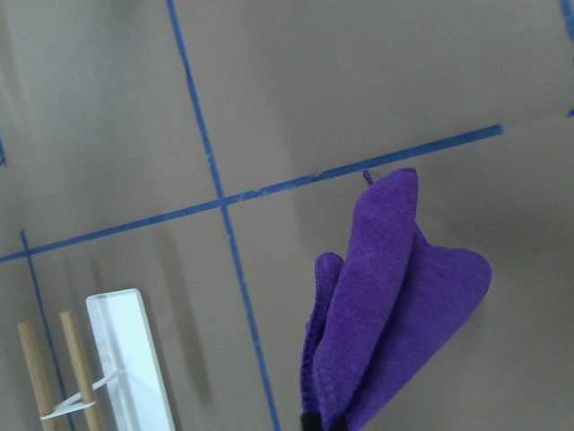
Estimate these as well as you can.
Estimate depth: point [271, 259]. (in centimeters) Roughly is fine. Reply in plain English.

Around 51 centimetres.

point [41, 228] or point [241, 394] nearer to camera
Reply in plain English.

Point [241, 394] is the nearer one.

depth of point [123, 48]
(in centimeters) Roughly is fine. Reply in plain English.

Point [123, 48] sits about 57 centimetres away.

